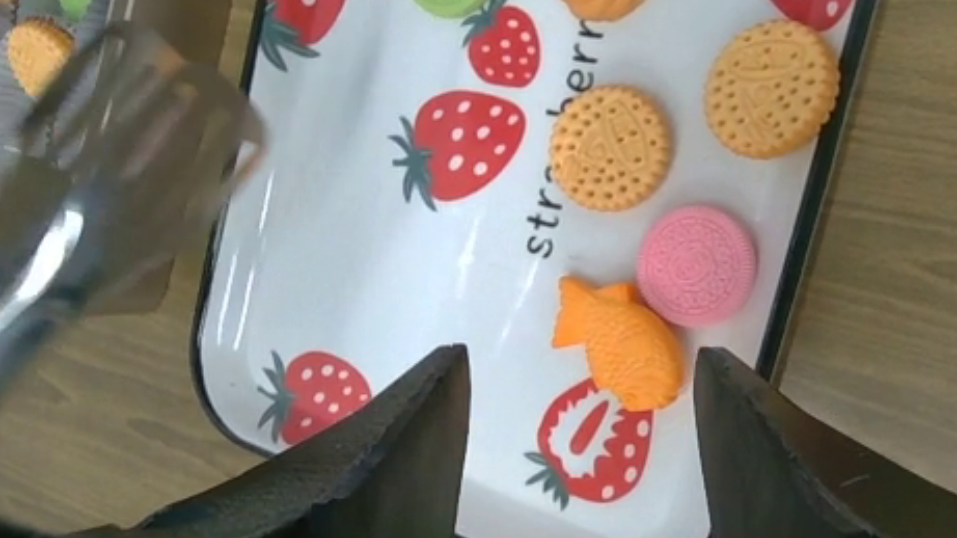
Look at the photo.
If each object's y is its pixel distance from the top edge of the image, which is nearer zero, the orange fish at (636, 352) or the pink disc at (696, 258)?
The pink disc
What sign is the pink disc's horizontal offset from centre if leftward counts as positive, negative or positive?
Negative
A caption banner slides in from one edge of the photo. From which edge, bottom or top, must it come to cover the pink disc before the orange fish?
Top
